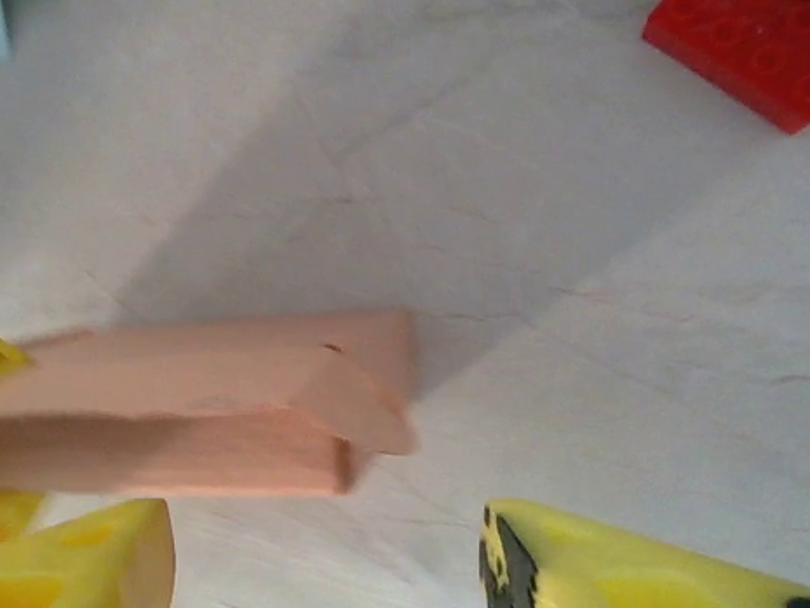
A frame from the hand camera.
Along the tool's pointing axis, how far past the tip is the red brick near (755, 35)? About 169 millimeters along the axis.
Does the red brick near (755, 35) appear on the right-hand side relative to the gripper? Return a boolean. True
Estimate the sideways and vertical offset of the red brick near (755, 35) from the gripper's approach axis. It's 143 millimeters to the right and 45 millimeters up.
